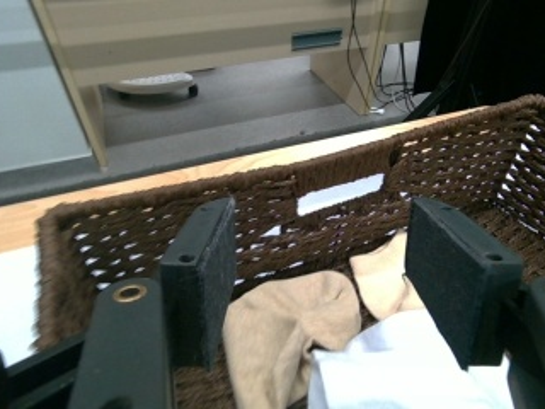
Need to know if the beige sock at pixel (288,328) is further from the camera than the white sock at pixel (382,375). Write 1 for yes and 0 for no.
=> 1
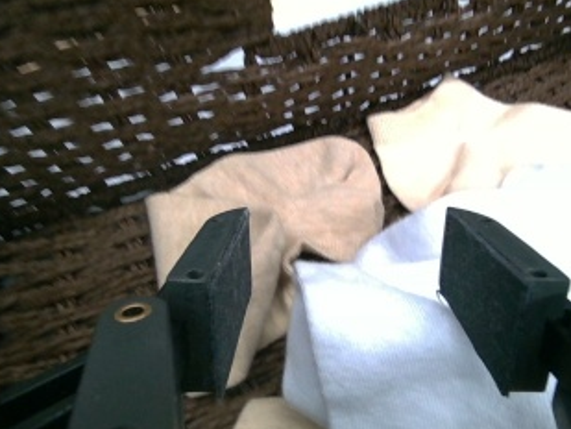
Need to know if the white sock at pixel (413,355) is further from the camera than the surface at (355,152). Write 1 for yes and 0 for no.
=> 0
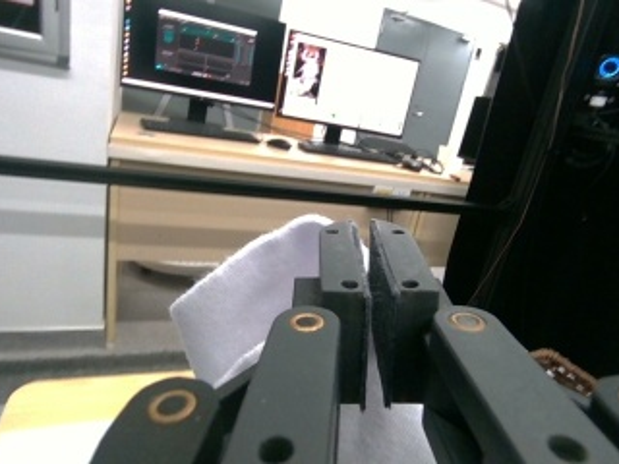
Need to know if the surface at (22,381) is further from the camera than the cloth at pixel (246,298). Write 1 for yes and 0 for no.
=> 1
